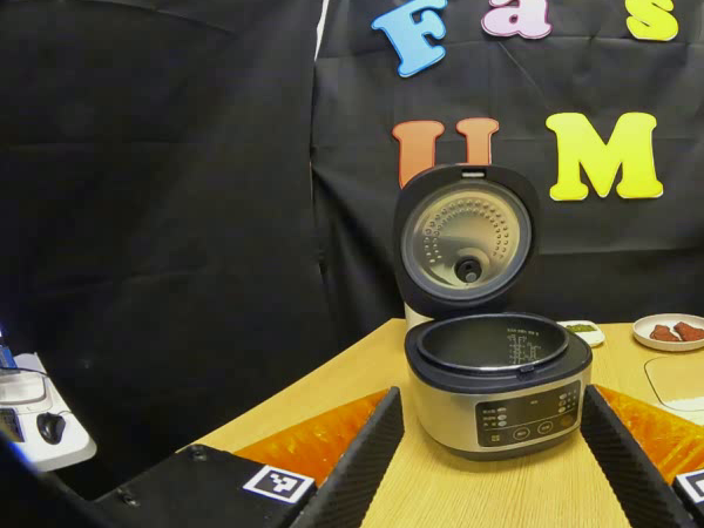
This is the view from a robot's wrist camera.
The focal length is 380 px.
* **spatial distance the point at (x=568, y=26) to the point at (x=553, y=169) (inches):** 21.9
* **the open rice cooker at (x=492, y=370) depth estimate (inches):** 14.2
* **estimated depth of the point at (x=322, y=347) (inches):** 47.5
